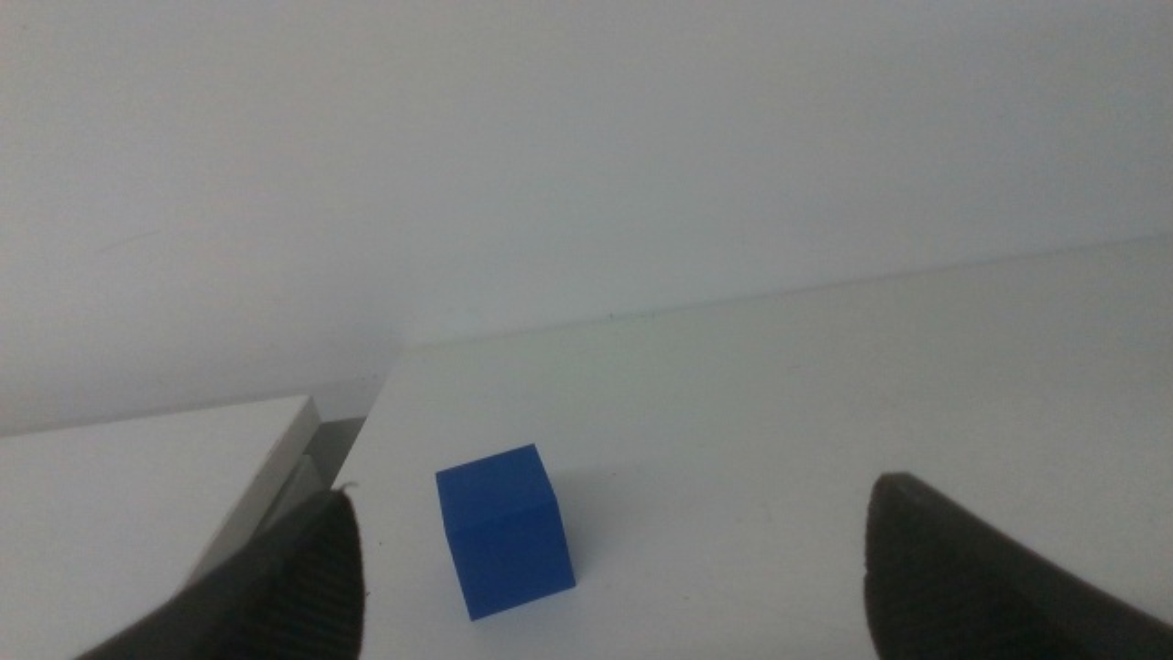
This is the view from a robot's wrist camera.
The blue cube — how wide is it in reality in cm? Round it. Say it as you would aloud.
five centimetres

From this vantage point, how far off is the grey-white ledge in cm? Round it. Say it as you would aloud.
fifty-five centimetres

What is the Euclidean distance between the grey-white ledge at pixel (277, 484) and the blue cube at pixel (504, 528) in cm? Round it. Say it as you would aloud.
twenty-six centimetres

